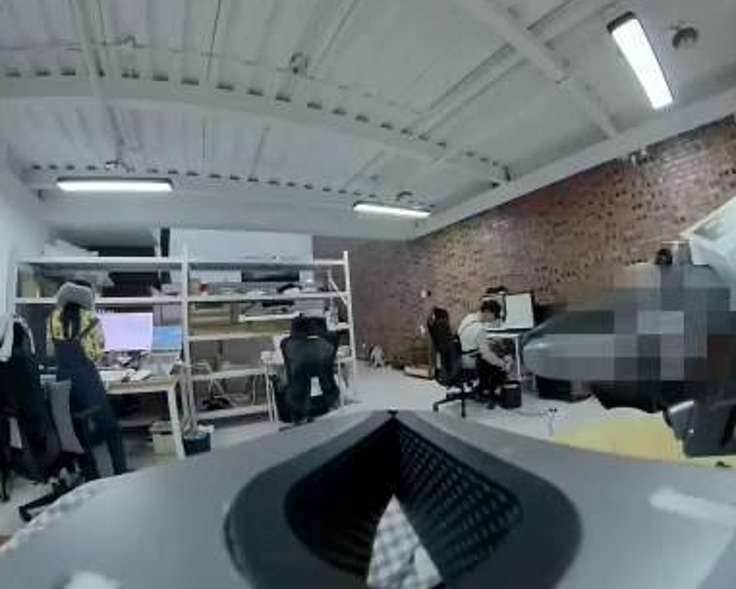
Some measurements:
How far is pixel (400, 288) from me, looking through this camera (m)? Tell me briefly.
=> I'd estimate 4.84 meters.
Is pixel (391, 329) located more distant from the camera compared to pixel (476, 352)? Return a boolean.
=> True
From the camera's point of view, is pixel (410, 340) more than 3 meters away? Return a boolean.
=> True
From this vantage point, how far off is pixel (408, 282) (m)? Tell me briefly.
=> About 4.72 meters.
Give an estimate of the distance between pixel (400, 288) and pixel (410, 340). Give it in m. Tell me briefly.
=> ~0.88 meters
